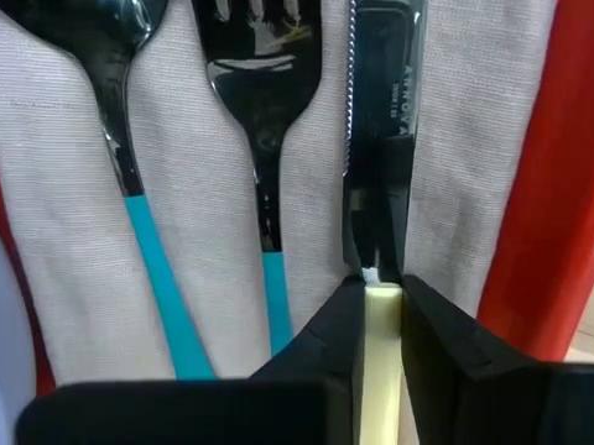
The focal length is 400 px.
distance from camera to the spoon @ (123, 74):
9.5 centimeters
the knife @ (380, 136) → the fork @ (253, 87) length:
3.1 centimeters
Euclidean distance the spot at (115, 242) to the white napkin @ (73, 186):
1.7 centimeters
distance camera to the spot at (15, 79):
9.6 centimeters
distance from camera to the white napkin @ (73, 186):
10.3 centimeters
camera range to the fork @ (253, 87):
9.1 centimeters
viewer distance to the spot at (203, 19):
8.7 centimeters
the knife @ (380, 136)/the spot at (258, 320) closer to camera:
The knife @ (380, 136)
